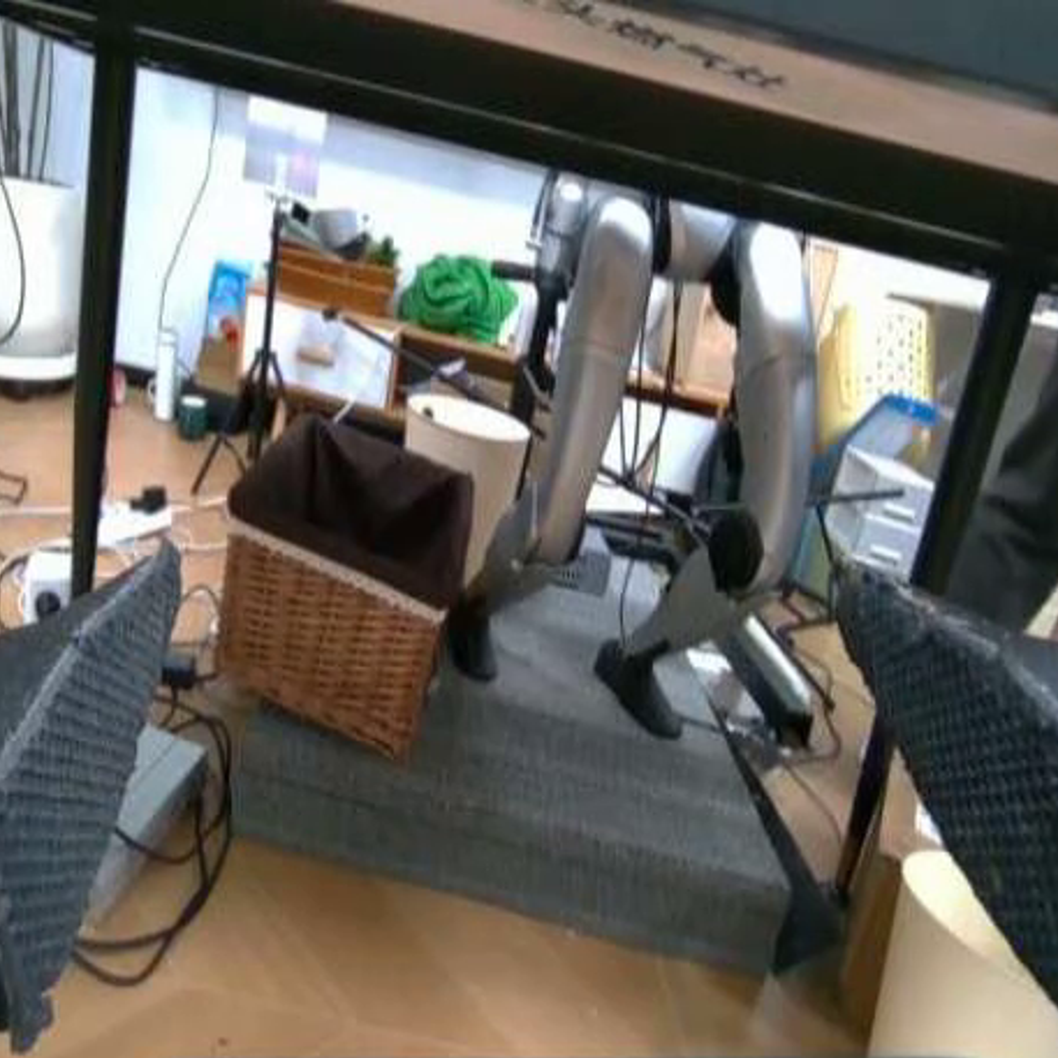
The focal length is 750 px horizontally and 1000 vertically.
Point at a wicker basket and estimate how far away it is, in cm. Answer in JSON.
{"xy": [320, 637], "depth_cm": 100.8}
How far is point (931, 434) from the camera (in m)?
2.148
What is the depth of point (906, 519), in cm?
203.5
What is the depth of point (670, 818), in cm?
106.0
